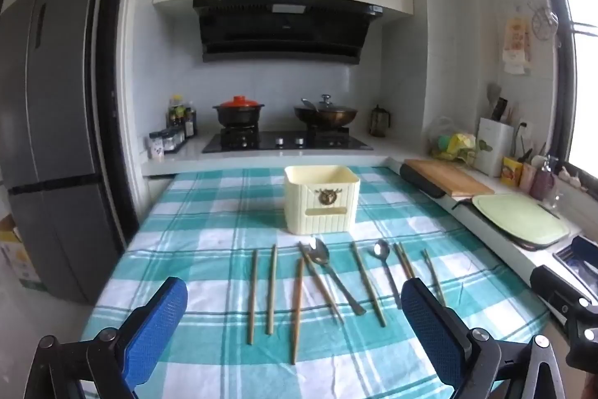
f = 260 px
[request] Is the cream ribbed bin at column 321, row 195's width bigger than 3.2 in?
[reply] Yep.
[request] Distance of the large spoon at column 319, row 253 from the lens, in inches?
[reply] 19.7 in.
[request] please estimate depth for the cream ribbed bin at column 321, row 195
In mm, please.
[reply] 545 mm.
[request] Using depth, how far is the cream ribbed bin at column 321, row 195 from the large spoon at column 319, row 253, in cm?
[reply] 12.5 cm.
